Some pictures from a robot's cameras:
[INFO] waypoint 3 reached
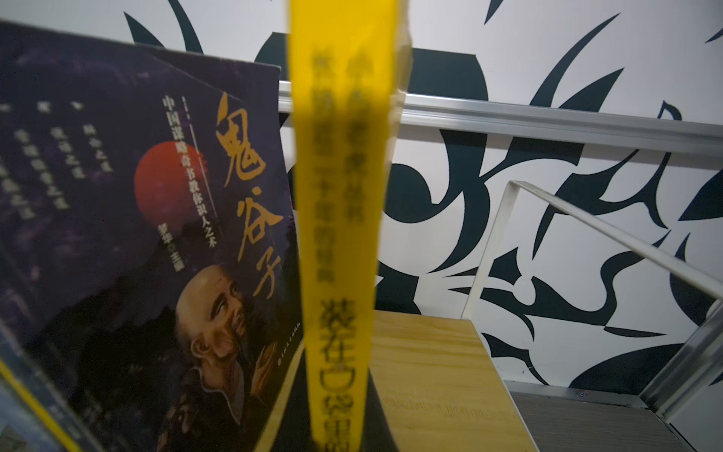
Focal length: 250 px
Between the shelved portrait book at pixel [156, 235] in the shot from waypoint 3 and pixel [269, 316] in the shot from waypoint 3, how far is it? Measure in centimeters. 10.1
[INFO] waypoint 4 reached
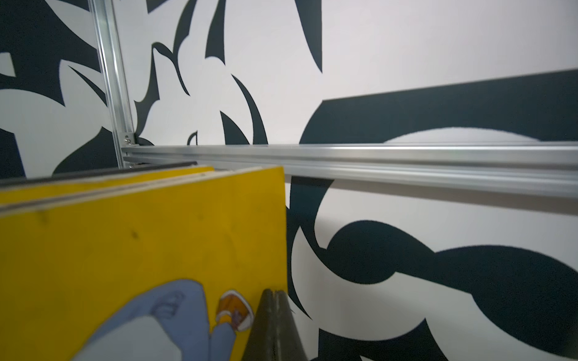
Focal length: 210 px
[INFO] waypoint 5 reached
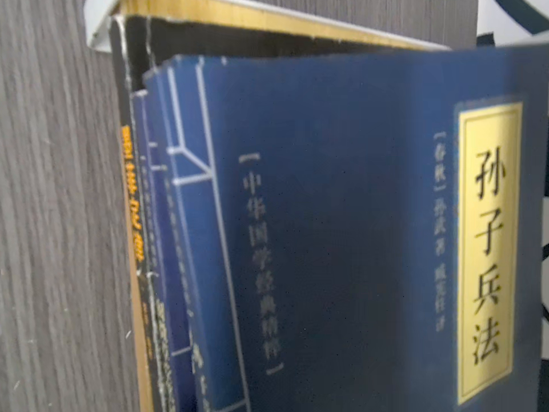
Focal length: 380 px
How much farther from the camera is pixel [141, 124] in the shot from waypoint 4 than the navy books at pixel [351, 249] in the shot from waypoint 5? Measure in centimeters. 34.3
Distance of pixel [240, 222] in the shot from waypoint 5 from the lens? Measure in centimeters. 8.2
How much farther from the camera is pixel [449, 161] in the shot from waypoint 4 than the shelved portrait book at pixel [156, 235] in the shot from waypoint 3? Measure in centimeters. 5.3
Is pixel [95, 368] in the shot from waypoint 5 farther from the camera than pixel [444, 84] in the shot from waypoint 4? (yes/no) No
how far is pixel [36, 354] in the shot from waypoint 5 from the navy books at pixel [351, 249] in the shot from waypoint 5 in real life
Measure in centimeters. 12.2
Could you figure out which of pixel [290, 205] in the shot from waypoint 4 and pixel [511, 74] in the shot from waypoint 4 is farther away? pixel [290, 205] in the shot from waypoint 4
